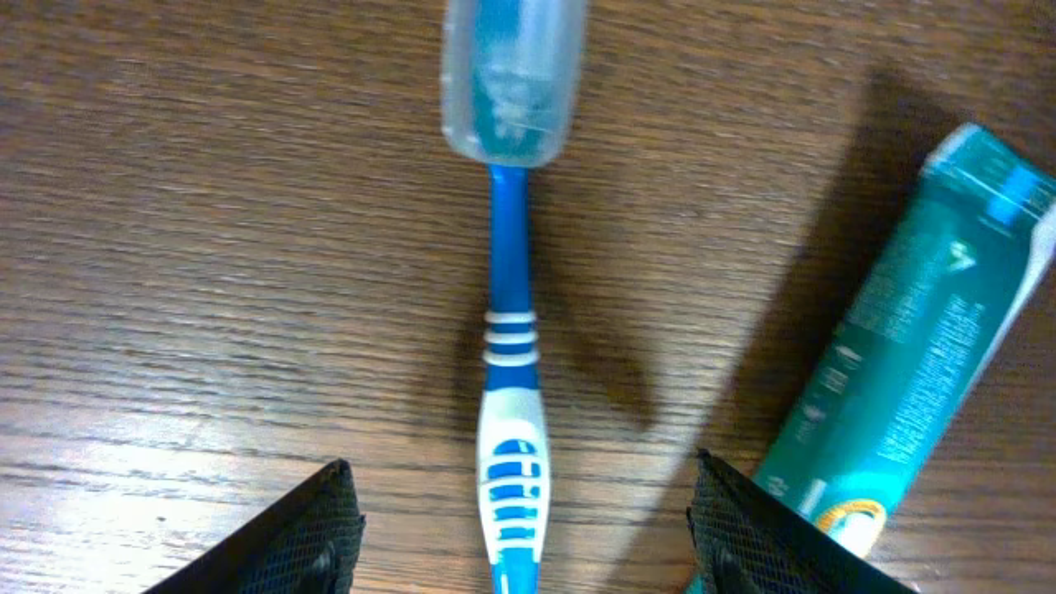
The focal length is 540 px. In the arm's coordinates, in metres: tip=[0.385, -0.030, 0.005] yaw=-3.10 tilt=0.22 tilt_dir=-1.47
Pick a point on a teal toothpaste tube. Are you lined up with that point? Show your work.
Teal toothpaste tube: at (962, 264)
Going straight down, the gripper lands at: (523, 487)
Offset right in the picture ≈ 0.072 m
Offset up in the picture ≈ 0.041 m
Picture right, in the arm's axes = (cos(yaw), sin(yaw)) = (cos(-3.10), sin(-3.10)) = (-0.999, -0.042)
Picture up, in the arm's axes = (-sin(yaw), cos(yaw)) = (0.042, -0.999)
Move = offset right × picture right + offset up × picture up = 0.072 × (-0.999, -0.042) + 0.041 × (0.042, -0.999) = (-0.070, -0.044) m
New position = tip + move = (0.385, -0.030) + (-0.070, -0.044) = (0.315, -0.074) m
Length of the move = √((-0.070)² + (-0.044)²) = 0.083 m
Lined up (within 0.02 m)? 0.083 ≥ 0.02, so no
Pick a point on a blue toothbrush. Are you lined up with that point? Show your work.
Blue toothbrush: at (512, 96)
Going straight down, the gripper lands at: (523, 487)
Offset right in the picture ≈ -0.002 m
Offset up in the picture ≈ 0.065 m
Picture right, in the arm's axes = (cos(yaw), sin(yaw)) = (cos(-3.10), sin(-3.10)) = (-0.999, -0.042)
Picture up, in the arm's axes = (-sin(yaw), cos(yaw)) = (0.042, -0.999)
Move = offset right × picture right + offset up × picture up = -0.002 × (-0.999, -0.042) + 0.065 × (0.042, -0.999) = (0.005, -0.065) m
New position = tip + move = (0.385, -0.030) + (0.005, -0.065) = (0.390, -0.095) m
Length of the move = √(0.005² + (-0.065)²) = 0.065 m
Lined up (within 0.02 m)? 0.065 ≥ 0.02, so no
